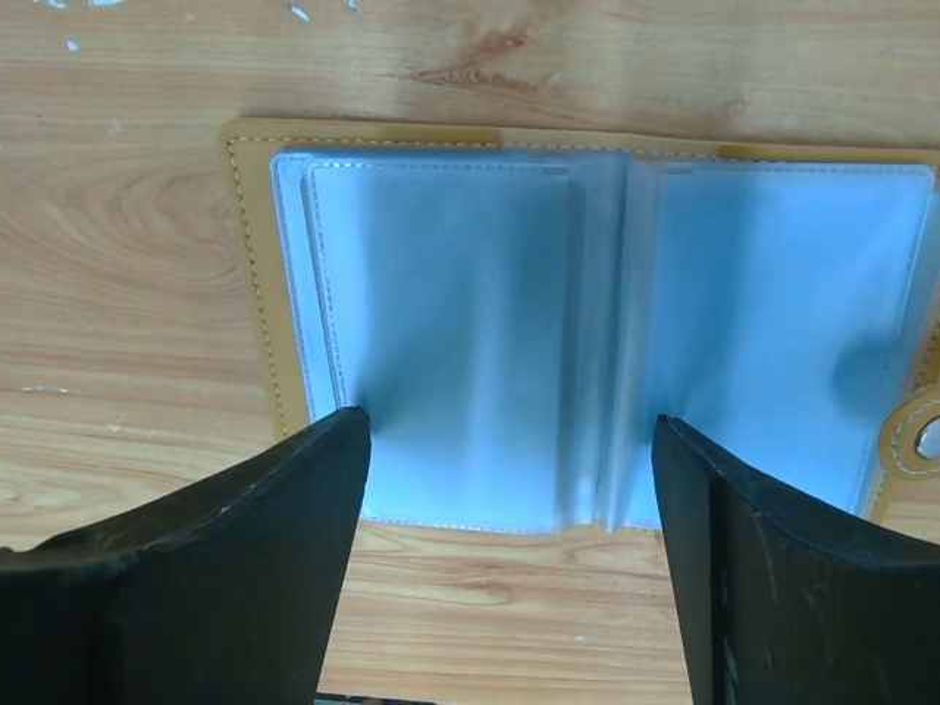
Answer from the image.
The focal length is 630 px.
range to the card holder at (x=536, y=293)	13.7 centimetres
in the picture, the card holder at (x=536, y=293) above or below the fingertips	above
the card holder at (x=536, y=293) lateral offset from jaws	0.7 centimetres right
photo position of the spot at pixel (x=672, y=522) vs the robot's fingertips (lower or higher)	lower
